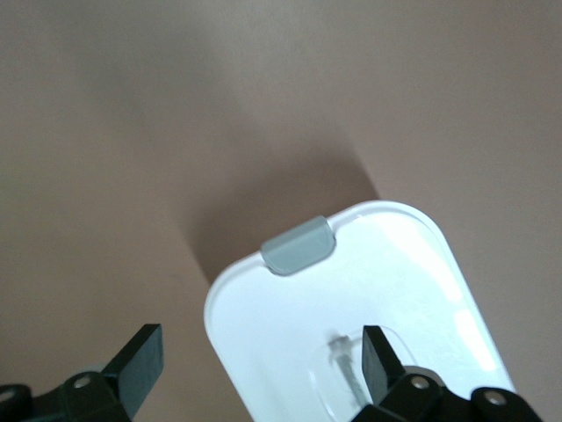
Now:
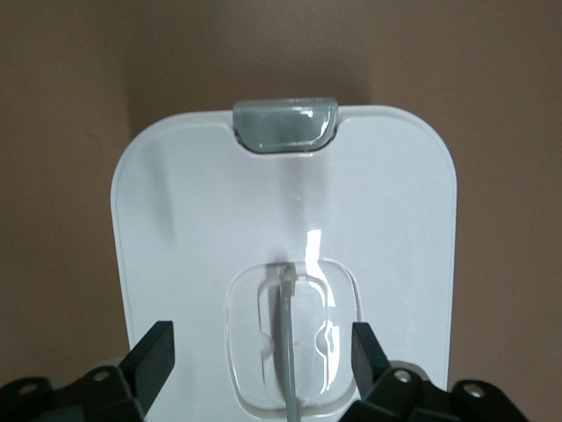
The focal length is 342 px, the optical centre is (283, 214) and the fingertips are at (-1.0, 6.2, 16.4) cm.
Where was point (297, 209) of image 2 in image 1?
[332, 300]
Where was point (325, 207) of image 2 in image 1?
[351, 291]
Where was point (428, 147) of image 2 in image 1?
[408, 222]
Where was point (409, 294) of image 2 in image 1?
[441, 326]
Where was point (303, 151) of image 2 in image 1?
[319, 261]
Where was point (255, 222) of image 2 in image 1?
[308, 319]
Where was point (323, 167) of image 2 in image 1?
[337, 266]
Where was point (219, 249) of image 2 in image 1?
[290, 345]
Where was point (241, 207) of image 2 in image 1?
[293, 313]
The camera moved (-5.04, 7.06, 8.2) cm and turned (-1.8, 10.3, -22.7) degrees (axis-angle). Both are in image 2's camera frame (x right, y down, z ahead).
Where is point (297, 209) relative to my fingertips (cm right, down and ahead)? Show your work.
In image 1: (332, 300)
Lens distortion: small
Without the rotation = (332, 300) rotated by (1.8, -10.3, 22.7) degrees = (237, 289)
Parallax in y = 289 - 209 = 80 px
Pixels from centre = 289 - 214 = 75 px
Depth = (focal length × move down - pixels from centre × move ahead) / parallax = (342 × 7.06 - 75 × 8.2) / 80 = (2414.52 - 615) / 80 = 1799.52 / 80 = 22.5 cm
Right of the camera = (x - centre x) × depth / focal length = (297 - 283) × 22.5 / 342 = 0.9 cm
Down from the camera = (y - centre y) × depth / focal length = (209 - 214) × 22.5 / 342 = -0.3 cm
From the fingertips = (right, down, depth) - fingertips = (0.9, -0.3, 22.5) - (-1.0, 6.2, 16.4) = (1.9, -6.5, 6.1) cm
If I closed now, would that point be between the fingertips? no
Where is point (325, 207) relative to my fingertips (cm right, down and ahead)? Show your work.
In image 1: (351, 291)
Lens distortion: small
Without the rotation = (351, 291) rotated by (1.8, -10.3, 22.7) degrees = (258, 287)
Parallax in y = 287 - 207 = 80 px
Pixels from centre = 287 - 214 = 73 px
Depth = (focal length × move down - pixels from centre × move ahead) / parallax = (342 × 7.06 - 73 × 8.2) / 80 = (2414.52 - 598.6) / 80 = 1815.92 / 80 = 22.7 cm
Right of the camera = (x - centre x) × depth / focal length = (325 - 283) × 22.7 / 342 = 2.8 cm
Down from the camera = (y - centre y) × depth / focal length = (207 - 214) × 22.7 / 342 = -0.5 cm
From the fingertips = (right, down, depth) - fingertips = (2.8, -0.5, 22.7) - (-1.0, 6.2, 16.4) = (3.8, -6.7, 6.3) cm
If I closed now, would that point be between the fingertips? no
